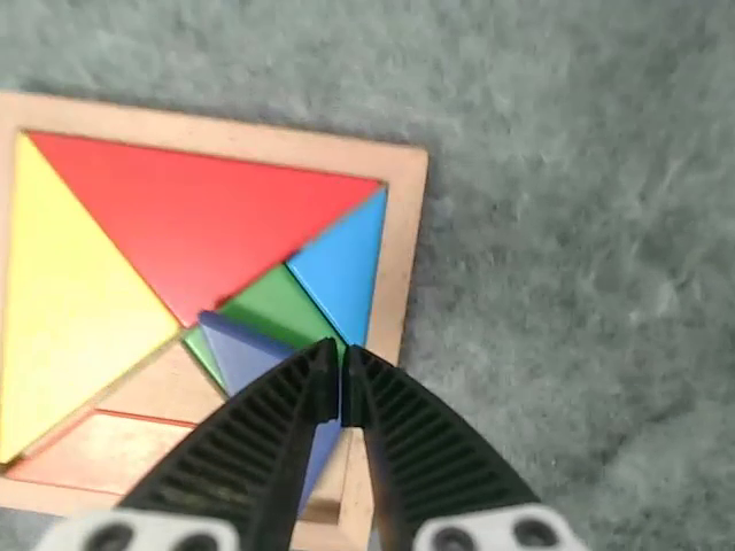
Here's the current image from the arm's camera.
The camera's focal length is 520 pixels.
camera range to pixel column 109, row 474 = 16cm.
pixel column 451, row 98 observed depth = 15cm.
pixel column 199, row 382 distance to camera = 15cm.
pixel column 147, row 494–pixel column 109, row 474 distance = 9cm.
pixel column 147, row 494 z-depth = 8cm.
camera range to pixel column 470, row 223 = 15cm.
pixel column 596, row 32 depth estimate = 15cm.
